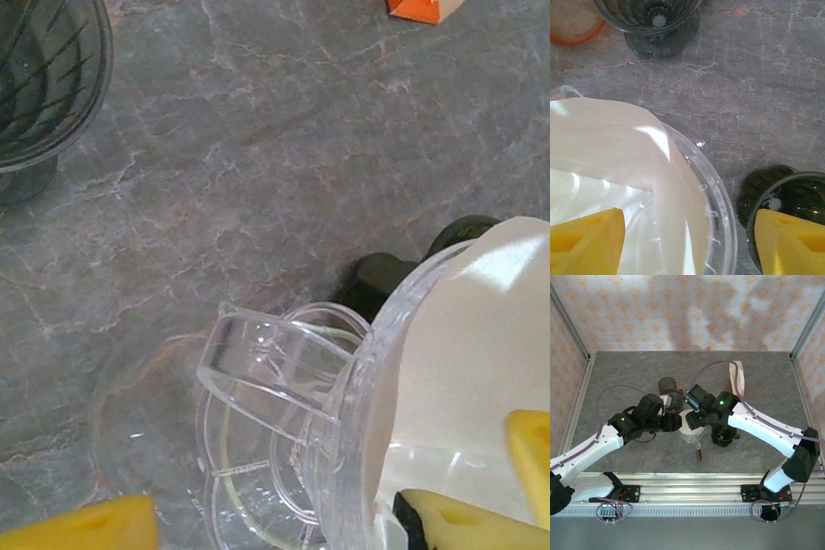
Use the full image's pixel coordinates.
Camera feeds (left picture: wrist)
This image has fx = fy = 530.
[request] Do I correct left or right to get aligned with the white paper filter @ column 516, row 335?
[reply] right
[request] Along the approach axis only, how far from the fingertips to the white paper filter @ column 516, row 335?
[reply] 2.1 in
